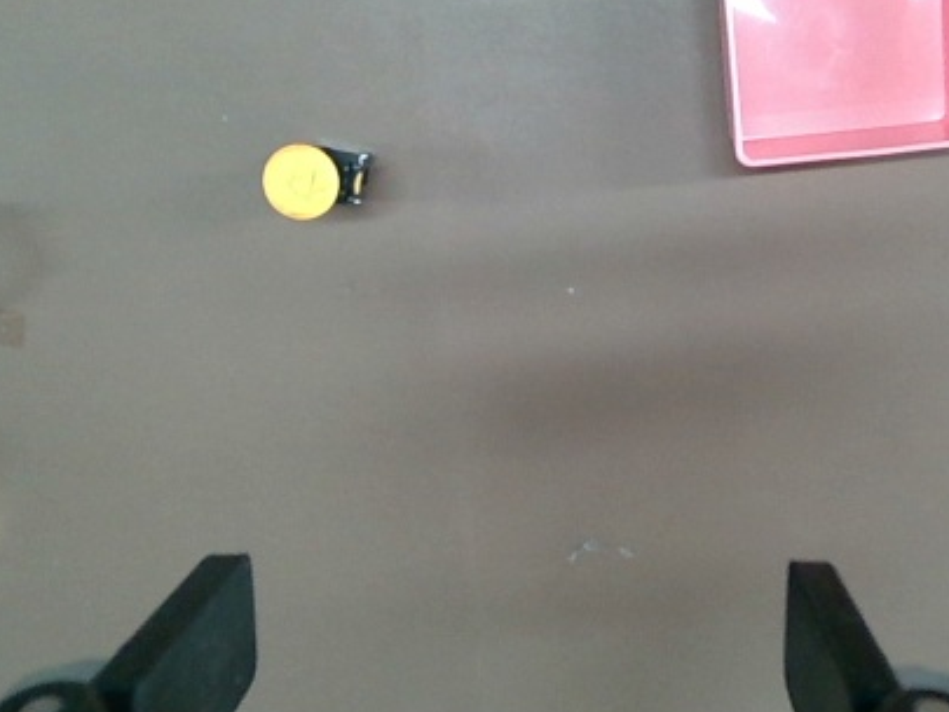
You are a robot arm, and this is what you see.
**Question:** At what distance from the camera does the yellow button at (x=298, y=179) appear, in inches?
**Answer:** I'd say 18.4 inches.

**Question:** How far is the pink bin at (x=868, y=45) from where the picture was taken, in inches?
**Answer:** It's 20.8 inches away.

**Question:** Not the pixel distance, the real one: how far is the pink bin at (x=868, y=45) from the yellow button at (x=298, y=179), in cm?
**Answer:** Somewhere around 32.9 centimetres.

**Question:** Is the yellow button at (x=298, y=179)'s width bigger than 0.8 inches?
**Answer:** Yes

